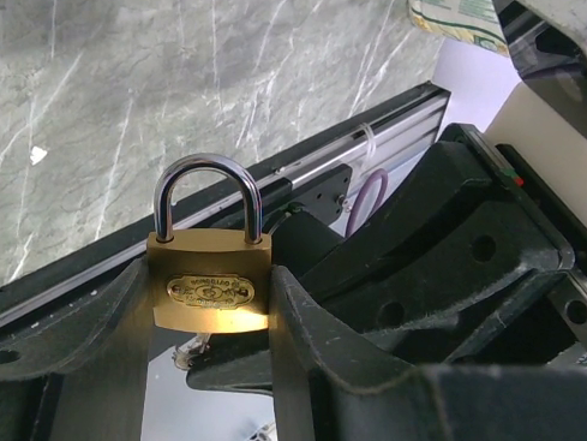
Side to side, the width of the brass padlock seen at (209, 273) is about 3.6cm.
